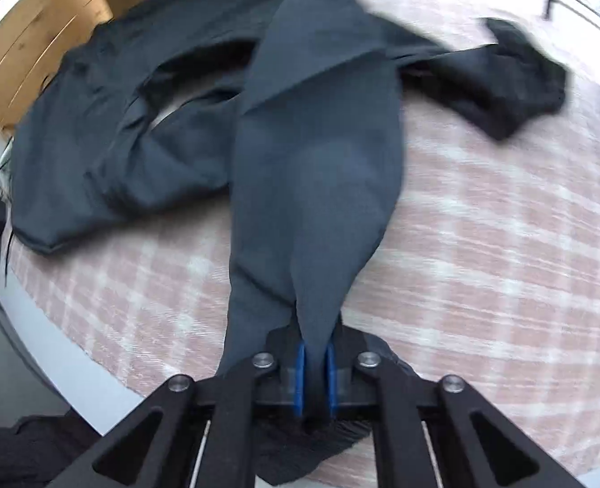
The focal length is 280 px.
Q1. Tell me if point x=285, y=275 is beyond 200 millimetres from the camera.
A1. Nope

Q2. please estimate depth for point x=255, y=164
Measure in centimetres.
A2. 13.0 centimetres

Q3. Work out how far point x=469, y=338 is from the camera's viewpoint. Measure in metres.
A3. 0.110 metres

